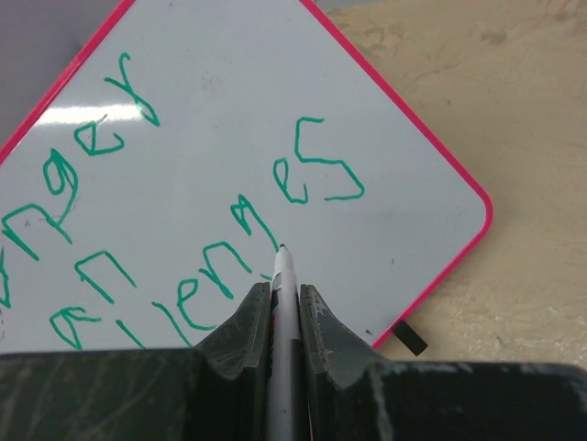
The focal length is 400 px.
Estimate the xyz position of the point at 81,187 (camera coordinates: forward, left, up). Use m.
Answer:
(0.268, 0.143, 0.022)

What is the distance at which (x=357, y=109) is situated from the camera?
0.285 m

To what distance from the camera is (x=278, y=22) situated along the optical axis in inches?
10.54

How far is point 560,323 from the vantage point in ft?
0.943

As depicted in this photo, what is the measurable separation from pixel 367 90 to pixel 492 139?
14.4 centimetres

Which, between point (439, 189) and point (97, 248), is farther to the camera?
point (439, 189)

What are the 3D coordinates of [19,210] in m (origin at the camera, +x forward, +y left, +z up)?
(0.264, 0.184, 0.006)

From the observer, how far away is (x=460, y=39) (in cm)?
40.0

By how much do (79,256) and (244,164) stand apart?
0.131 meters

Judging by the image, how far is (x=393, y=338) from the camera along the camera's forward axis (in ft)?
1.092

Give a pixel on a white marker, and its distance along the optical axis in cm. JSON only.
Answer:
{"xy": [282, 302], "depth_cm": 12.2}

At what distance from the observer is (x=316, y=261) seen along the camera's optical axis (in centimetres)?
30.2

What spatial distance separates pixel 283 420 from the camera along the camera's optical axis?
0.081 meters

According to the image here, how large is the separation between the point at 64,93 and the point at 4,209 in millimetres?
88

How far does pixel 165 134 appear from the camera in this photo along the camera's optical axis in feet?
0.885

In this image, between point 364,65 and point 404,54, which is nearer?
point 364,65

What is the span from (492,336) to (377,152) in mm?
167

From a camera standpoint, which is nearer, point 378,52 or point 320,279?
point 320,279
